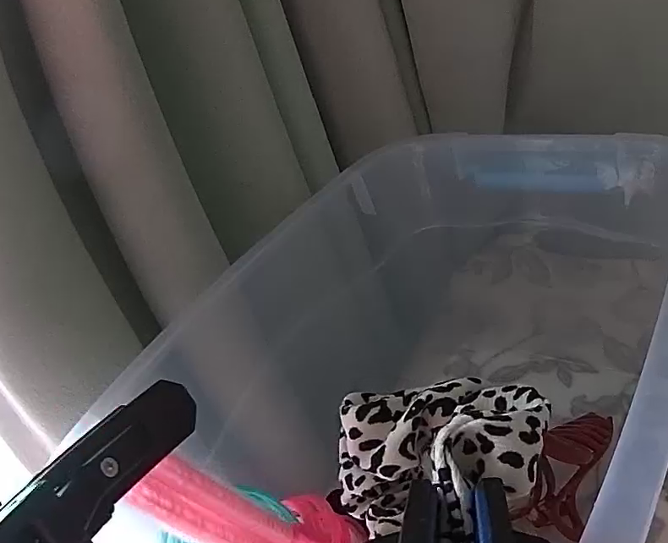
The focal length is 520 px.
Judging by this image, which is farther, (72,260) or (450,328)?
(450,328)

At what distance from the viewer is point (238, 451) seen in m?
0.250

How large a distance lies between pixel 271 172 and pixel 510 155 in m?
0.153

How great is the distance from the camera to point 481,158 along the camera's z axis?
0.296 meters

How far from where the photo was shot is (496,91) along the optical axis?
14.46 inches

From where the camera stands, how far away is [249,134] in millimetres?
323

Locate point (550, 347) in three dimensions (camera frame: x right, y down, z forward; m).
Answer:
(0.154, 0.052, 0.345)

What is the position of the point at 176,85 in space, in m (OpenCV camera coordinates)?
(-0.097, -0.111, 0.287)

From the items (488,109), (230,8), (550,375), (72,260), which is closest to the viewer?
(72,260)

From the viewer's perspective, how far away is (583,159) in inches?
10.00

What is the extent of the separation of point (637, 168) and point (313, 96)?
0.847 feet

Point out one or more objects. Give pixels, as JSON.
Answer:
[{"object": "leopard-print fabric scrunchie", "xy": [440, 438]}]

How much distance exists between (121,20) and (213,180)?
0.127 meters

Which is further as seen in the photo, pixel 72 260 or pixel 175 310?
pixel 175 310

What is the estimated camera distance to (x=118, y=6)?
0.206m

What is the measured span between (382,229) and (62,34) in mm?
221

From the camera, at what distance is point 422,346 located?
1.239 feet

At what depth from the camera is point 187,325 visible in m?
0.232
